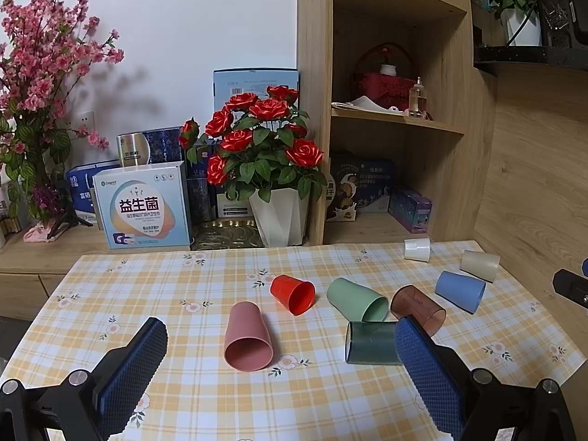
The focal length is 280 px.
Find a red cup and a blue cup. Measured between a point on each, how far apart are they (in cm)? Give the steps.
Red cup: pixel (293, 293), depth ≈ 53.9 cm
Blue cup: pixel (460, 291), depth ≈ 49.7 cm
Offset in the image plane ≈ 35.3 cm
Depth offset = 53.9 - 49.7 = 4.2 cm
Straight-line distance = sqrt(offset in the image plane^2 + depth offset^2) = sqrt(35.3^2 + 4.2^2) = 35.5 cm
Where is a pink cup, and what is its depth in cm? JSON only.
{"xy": [247, 336], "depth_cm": 37.7}
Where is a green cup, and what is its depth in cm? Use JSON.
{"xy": [356, 299], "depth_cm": 46.9}
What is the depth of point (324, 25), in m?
0.50
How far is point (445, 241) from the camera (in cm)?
80.0
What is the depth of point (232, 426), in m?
0.31
